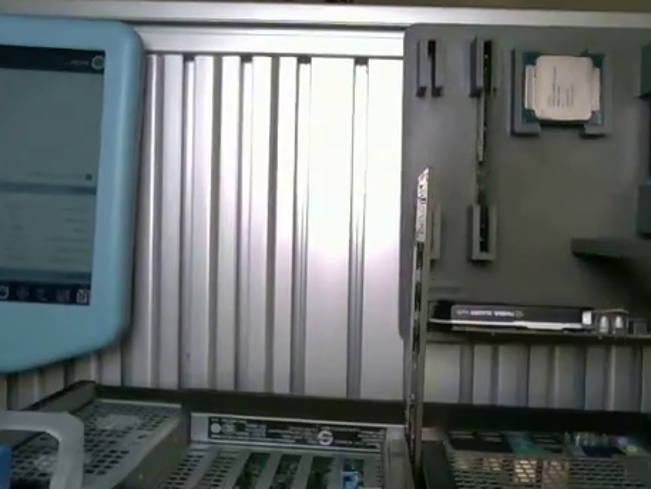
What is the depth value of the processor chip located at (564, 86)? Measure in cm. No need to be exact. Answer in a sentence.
The camera is separated from the processor chip located at (564, 86) by 36 centimeters.
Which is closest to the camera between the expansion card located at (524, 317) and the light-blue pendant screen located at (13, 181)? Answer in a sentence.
The expansion card located at (524, 317) and the light-blue pendant screen located at (13, 181) differ in depth, and the closer of them is the expansion card.
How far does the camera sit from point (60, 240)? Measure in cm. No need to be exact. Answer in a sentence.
Looking through the camera, point (60, 240) is about 37 centimeters away.
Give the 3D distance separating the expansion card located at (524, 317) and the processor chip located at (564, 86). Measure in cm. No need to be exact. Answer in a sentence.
The distance from the expansion card located at (524, 317) to the processor chip located at (564, 86) is 16 centimeters.
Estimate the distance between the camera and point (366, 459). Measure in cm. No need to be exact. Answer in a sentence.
Point (366, 459) sits 36 centimeters from the camera.
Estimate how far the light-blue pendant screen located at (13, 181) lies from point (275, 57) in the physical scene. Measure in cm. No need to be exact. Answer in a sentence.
The distance of point (275, 57) from the light-blue pendant screen located at (13, 181) is about 19 centimeters.
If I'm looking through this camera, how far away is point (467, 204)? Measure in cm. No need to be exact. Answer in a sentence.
The image puts point (467, 204) at a depth of 38 centimeters.
